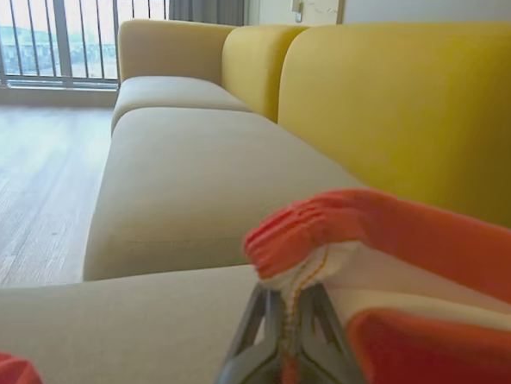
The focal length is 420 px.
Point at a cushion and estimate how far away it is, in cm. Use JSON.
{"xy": [208, 166], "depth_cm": 86.9}
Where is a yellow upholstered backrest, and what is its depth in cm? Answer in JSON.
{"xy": [461, 112], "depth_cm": 72.3}
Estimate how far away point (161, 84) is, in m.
2.14
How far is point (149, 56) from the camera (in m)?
2.63
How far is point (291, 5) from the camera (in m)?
2.26
